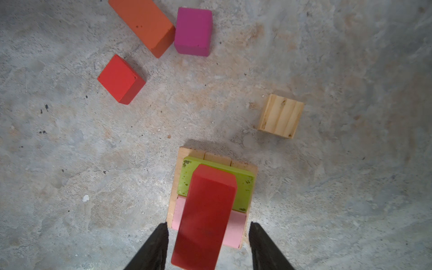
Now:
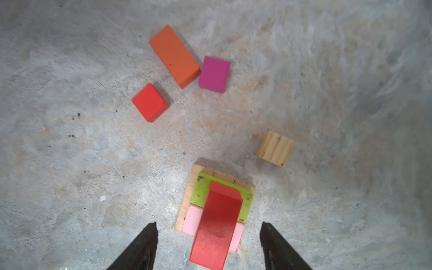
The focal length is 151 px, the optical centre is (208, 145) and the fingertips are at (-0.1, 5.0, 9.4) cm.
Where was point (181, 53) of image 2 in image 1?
[149, 10]
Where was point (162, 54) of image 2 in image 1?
[126, 16]
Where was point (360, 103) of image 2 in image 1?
[392, 41]
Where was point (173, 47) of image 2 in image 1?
[138, 5]
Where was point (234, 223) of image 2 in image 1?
[227, 215]
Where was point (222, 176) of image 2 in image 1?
[215, 159]
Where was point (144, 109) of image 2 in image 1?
[114, 88]
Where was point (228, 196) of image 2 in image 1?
[215, 181]
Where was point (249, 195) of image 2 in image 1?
[249, 178]
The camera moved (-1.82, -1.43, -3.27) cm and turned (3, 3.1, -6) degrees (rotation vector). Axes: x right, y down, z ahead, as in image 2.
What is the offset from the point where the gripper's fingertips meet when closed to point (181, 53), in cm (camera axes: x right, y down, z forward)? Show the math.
Match in image 1: (149, 10)
Lens distortion: small
Corrected for the turn = (149, 10) rotated by (-3, -3.1, 6) degrees = (156, 16)
Parallax in y = 16 - 53 = -37 px
Pixels from centre = 16 - 145 = -129 px
Depth = (focal length * move down - pixels from centre * move ahead) / parallax = (151 * (-1.43) - (-129) * (-3.27)) / (-37) = (-215.93 - 421.83) / (-37) = -637.76 / (-37) = 17.2 cm
Right of the camera ≈ -3.1 cm
Down from the camera ≈ -9.8 cm
From the fingertips = (right, down, depth) - fingertips = (-3.1, -9.8, 17.2) - (-0.1, 5.0, 9.4) = (-3.0, -14.8, 7.8) cm
Between the fingers? no
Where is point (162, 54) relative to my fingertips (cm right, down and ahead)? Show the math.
Match in image 1: (126, 16)
Lens distortion: small
Corrected for the turn = (126, 16) rotated by (-3, -3.1, 6) degrees = (133, 18)
Parallax in y = 18 - 54 = -36 px
Pixels from centre = 18 - 145 = -127 px
Depth = (focal length * move down - pixels from centre * move ahead) / parallax = (151 * (-1.43) - (-127) * (-3.27)) / (-36) = (-215.93 - 415.29) / (-36) = -631.22 / (-36) = 17.5 cm
Right of the camera ≈ -5.3 cm
Down from the camera ≈ -9.8 cm
From the fingertips = (right, down, depth) - fingertips = (-5.3, -9.8, 17.5) - (-0.1, 5.0, 9.4) = (-5.2, -14.8, 8.1) cm
Between the fingers? no
